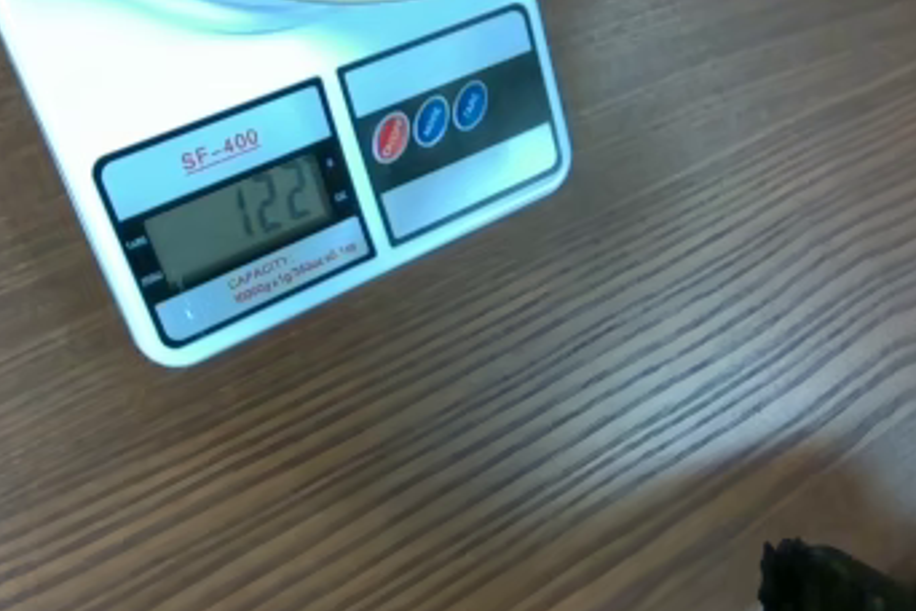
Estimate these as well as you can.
The left/right gap between the gripper fingers and the display measures 3.7 cm to the left.
The gripper's remaining advance to be level with the display is 15.4 cm.
Looking down the gripper's axis, the fingertips are behind the scale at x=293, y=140 by 16.5 cm.
The arm's lateral step to align the jaws with the scale is 2.5 cm to the left.
